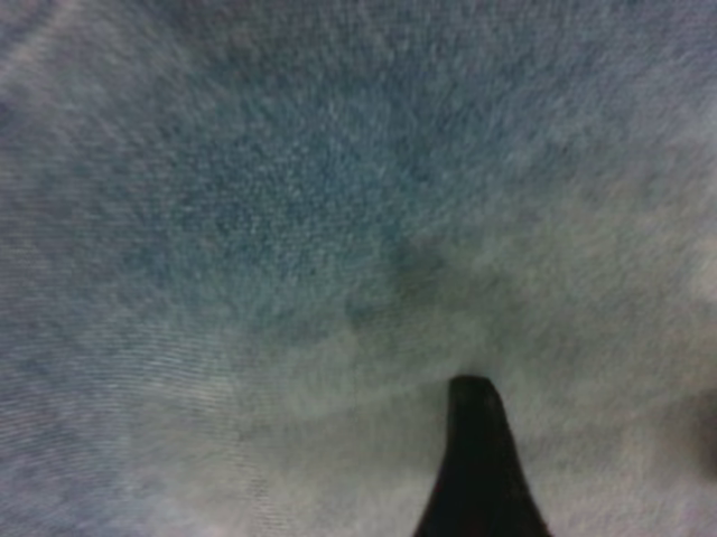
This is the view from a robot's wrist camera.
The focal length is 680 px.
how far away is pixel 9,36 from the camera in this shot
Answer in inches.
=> About 4.4 in.
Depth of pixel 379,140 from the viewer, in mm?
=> It's roughly 115 mm from the lens.
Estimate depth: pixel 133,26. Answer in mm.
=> Looks like 112 mm.
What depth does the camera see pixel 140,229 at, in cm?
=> Roughly 12.1 cm from the viewpoint.
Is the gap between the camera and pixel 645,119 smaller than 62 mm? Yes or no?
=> No
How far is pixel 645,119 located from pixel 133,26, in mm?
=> It comes to 85 mm.
